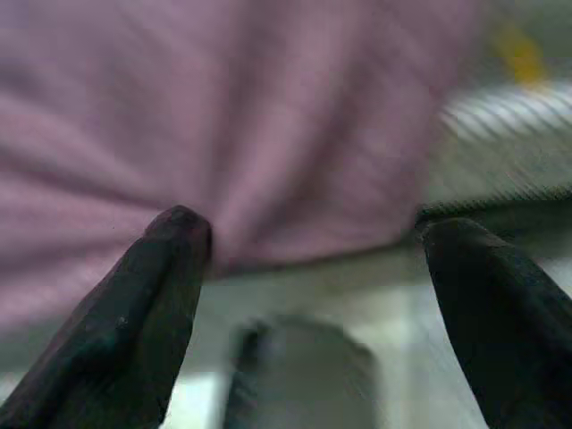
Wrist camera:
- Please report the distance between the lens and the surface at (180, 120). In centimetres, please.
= 8.6
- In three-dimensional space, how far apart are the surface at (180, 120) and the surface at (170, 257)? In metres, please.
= 0.034
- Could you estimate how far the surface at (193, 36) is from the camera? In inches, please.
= 2.9
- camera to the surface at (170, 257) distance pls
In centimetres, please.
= 7.0
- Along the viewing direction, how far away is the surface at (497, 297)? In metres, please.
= 0.067
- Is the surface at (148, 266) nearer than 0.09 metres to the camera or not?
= Yes
